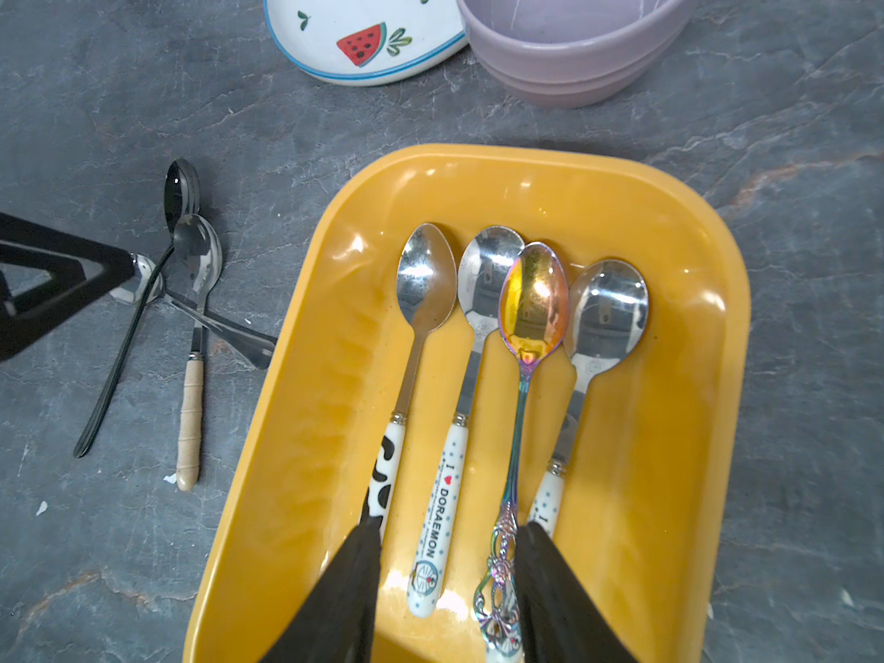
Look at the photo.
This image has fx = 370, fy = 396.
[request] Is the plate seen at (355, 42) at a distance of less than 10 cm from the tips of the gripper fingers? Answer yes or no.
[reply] No
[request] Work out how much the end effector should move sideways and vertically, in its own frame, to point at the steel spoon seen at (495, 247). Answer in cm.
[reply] 2 cm to the right, 4 cm up
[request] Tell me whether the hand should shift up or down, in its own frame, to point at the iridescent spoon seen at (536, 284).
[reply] Up
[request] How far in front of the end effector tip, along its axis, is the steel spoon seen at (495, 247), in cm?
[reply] Around 12 cm
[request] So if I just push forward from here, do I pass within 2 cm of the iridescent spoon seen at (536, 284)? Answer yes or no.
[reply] No
